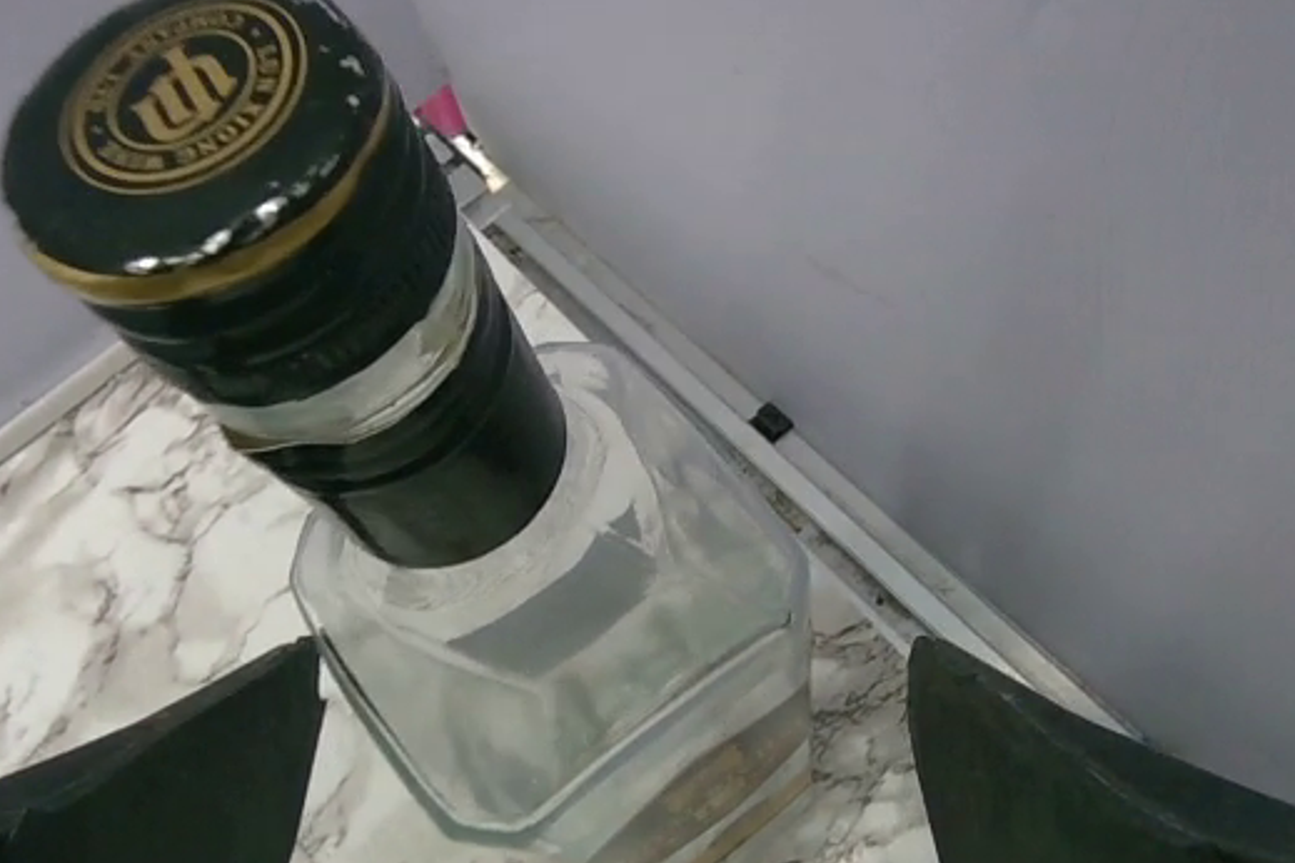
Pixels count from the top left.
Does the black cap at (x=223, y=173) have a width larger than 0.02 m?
yes
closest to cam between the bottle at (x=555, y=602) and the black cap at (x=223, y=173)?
the black cap
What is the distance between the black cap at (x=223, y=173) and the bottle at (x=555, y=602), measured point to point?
2.6 in
